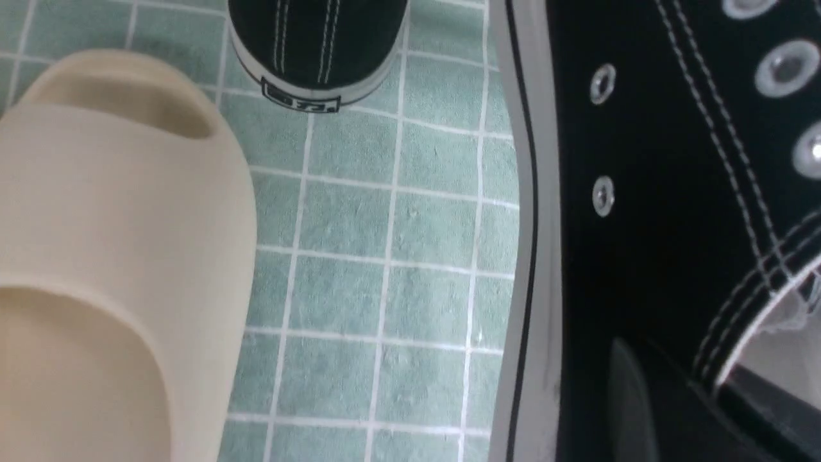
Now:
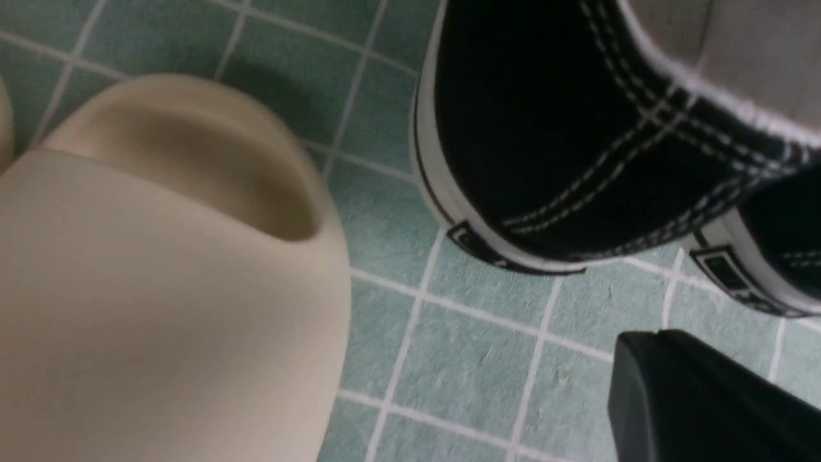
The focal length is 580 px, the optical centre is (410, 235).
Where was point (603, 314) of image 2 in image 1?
[433, 166]
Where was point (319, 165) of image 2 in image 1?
[211, 99]
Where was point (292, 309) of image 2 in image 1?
[207, 179]
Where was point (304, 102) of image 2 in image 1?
[192, 58]
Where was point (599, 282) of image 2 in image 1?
[426, 146]
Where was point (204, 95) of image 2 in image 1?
[119, 59]
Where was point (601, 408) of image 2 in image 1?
[443, 227]
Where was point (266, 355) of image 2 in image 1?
[195, 205]
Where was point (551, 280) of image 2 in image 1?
[393, 149]
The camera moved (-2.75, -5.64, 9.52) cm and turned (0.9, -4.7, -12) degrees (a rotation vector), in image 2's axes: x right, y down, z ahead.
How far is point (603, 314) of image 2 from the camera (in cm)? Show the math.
In image 1: (433, 166)
Lens distortion: small
Without the rotation = (433, 166) rotated by (-0.9, 4.7, 12) degrees = (494, 186)
Shift in y = 186 - 314 = -128 px
Pixels from centre = 186 - 235 = -49 px
Depth = (focal length × move down - pixels from centre × move ahead) / shift = (580 × (-5.64) - (-49) × 9.52) / (-128) = (-3271.2 - (-466.48)) / (-128) = -2804.72 / (-128) = 21.9 cm
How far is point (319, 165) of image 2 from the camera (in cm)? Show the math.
In image 1: (211, 99)
Lens distortion: small
Without the rotation = (211, 99) rotated by (-0.9, 4.7, 12) degrees = (294, 79)
Shift in y = 79 - 165 = -86 px
Pixels from centre = 79 - 235 = -156 px
Depth = (focal length × move down - pixels from centre × move ahead) / shift = (580 × (-5.64) - (-156) × 9.52) / (-86) = (-3271.2 - (-1485.12)) / (-86) = -1786.08 / (-86) = 20.8 cm
